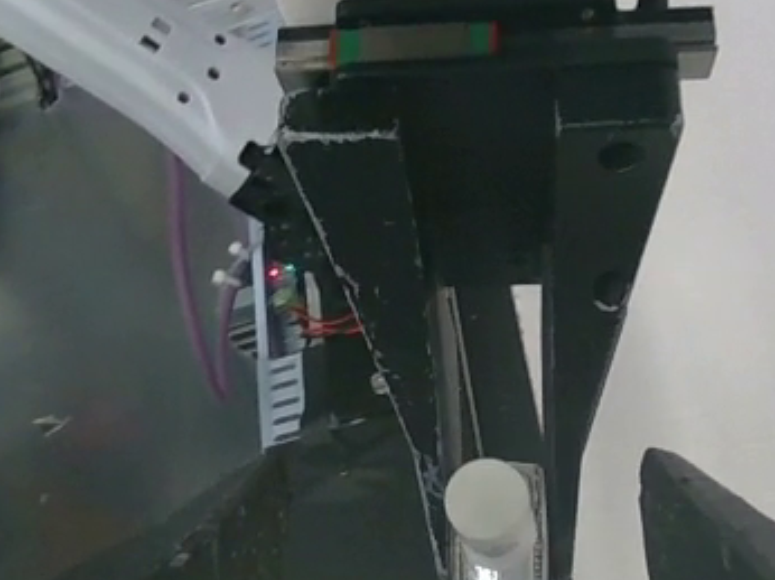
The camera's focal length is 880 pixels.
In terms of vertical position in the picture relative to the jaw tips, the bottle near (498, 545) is further down.
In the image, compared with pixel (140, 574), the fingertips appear higher.
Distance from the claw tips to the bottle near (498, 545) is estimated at 0.8 in.
